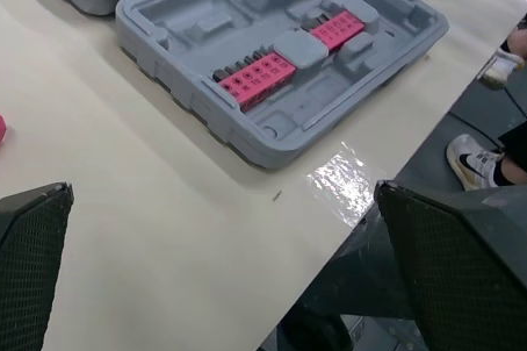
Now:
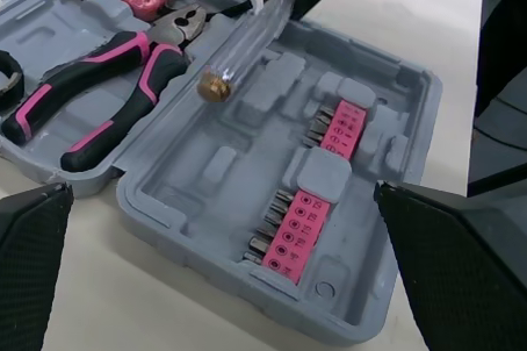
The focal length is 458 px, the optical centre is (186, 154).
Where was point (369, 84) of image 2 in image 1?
[381, 14]
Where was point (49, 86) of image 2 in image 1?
out of view
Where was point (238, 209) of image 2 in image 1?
[216, 54]
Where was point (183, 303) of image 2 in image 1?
[144, 100]
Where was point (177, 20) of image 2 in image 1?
out of view
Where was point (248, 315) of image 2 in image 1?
[194, 124]
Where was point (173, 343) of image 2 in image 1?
[124, 121]
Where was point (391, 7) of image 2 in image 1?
out of view
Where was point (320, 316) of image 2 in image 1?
[247, 123]
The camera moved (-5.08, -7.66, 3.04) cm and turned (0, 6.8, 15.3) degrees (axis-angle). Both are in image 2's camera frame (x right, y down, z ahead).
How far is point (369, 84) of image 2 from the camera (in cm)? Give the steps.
Match in image 1: (381, 14)
Lens distortion: small
Without the rotation = (381, 14) rotated by (0, -6.8, -15.3) degrees = (279, -19)
Disparity in y = -19 - 84 = -103 px
Pixels from centre = -19 - 154 = -173 px
Depth = (focal length × move down - pixels from centre × move ahead) / disparity = (458 × (-7.66) - (-173) × 3.04) / (-103) = (-3508.28 - (-525.92)) / (-103) = -2982.36 / (-103) = 29.0 cm
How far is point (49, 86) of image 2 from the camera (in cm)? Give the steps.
Match in image 1: out of view, so can't triangulate
Depth by eye ≈ 23.4 cm
